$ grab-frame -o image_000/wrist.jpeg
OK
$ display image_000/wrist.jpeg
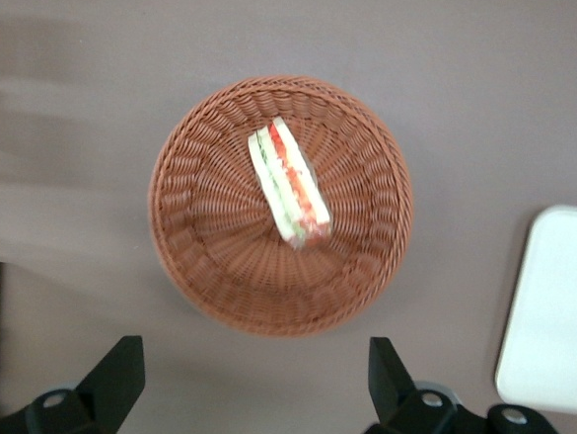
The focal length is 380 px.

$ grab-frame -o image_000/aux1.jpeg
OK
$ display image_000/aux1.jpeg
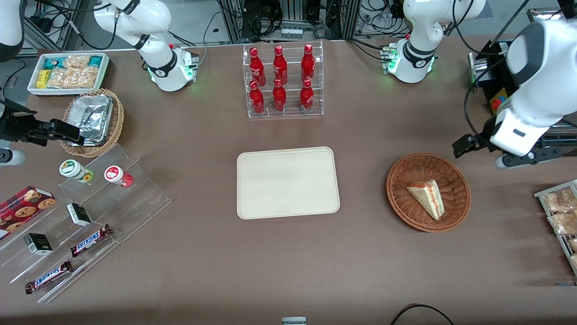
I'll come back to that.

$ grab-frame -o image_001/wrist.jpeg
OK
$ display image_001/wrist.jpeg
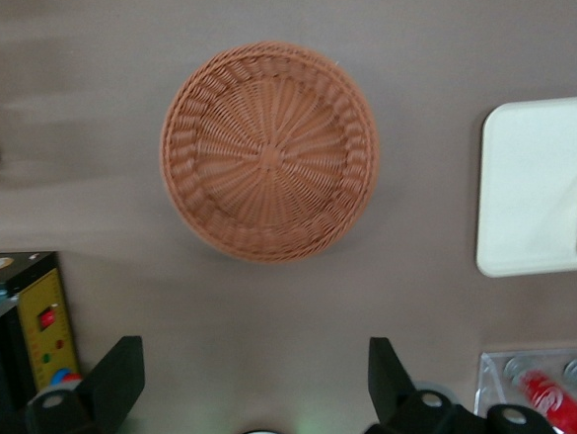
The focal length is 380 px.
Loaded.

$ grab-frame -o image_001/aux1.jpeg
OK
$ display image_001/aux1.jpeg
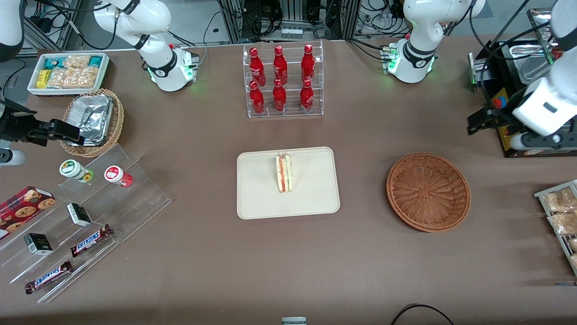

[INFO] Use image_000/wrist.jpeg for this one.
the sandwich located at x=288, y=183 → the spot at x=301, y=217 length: 1.6 inches.
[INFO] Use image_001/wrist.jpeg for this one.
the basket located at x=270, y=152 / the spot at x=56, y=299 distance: 15.9 inches.
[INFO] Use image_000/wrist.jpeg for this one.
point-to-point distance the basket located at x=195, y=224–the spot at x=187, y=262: 1.9 inches.
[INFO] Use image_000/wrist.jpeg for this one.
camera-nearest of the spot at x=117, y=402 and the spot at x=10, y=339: The spot at x=117, y=402.
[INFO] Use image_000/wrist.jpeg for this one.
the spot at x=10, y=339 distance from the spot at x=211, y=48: 18.3 inches.
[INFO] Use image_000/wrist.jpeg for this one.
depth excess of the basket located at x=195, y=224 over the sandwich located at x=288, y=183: 4.0 inches.
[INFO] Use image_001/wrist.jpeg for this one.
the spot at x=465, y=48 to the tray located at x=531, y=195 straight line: 9.7 inches.
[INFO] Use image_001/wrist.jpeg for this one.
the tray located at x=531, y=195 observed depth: 23.2 inches.
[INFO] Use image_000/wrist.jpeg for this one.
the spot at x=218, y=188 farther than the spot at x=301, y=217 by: 4.4 inches.
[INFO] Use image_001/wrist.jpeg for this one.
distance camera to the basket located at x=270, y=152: 21.8 inches.
